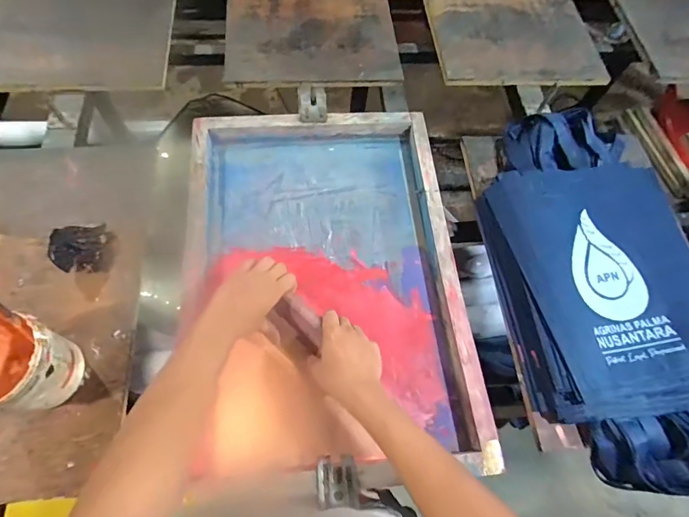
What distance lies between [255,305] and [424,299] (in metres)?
0.295

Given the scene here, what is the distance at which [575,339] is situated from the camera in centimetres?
62.4

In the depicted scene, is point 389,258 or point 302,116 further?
point 302,116

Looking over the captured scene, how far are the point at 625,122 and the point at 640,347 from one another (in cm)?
169.3

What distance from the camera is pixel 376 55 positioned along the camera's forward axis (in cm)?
93.7

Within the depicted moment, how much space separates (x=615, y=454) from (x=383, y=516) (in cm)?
38.5

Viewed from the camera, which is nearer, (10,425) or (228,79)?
(10,425)

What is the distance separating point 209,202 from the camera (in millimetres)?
720

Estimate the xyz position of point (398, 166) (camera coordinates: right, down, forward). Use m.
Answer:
(0.108, -0.184, 0.794)

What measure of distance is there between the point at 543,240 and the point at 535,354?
0.744 feet

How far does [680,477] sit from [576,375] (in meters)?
0.188

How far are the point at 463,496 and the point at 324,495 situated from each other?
7.77 inches

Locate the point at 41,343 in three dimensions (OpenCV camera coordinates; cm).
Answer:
(-38.6, 10.9, 48.6)

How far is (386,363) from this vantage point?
2.067ft

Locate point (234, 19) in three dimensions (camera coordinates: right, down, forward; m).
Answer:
(-0.269, -0.578, 0.963)

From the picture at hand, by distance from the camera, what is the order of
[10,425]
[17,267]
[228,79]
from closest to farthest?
[10,425], [17,267], [228,79]

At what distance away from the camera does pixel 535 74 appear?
3.029 ft

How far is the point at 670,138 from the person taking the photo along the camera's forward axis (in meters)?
1.696

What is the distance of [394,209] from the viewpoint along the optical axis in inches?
29.43

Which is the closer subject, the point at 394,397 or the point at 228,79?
the point at 394,397

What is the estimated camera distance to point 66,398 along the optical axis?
55.4 centimetres

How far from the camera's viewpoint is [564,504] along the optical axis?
4.589 ft

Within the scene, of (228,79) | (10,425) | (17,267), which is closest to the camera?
(10,425)
